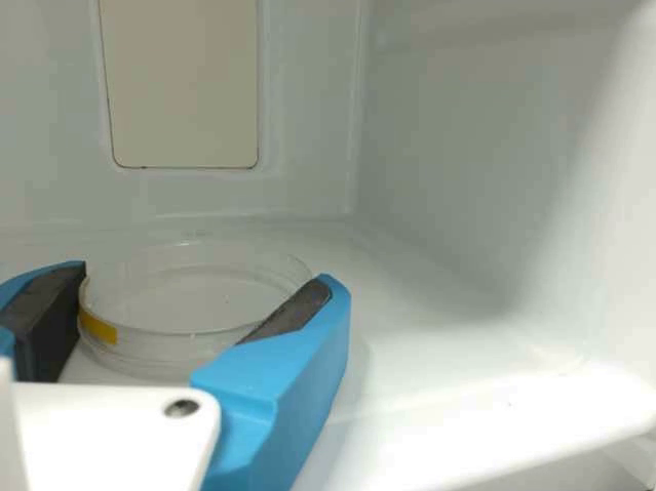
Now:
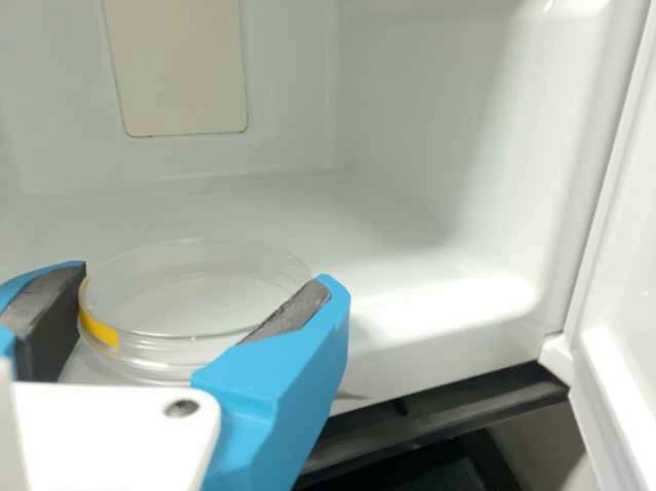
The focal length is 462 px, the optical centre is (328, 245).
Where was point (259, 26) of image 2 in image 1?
out of view
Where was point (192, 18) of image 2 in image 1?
out of view
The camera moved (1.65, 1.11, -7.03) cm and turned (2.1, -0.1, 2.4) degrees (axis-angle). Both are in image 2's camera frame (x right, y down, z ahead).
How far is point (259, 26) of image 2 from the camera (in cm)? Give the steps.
Same point in image 1: out of view, so can't triangulate
Depth ≈ 37.7 cm
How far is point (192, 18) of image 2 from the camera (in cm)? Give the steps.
Same point in image 1: out of view, so can't triangulate
Depth ≈ 36.1 cm
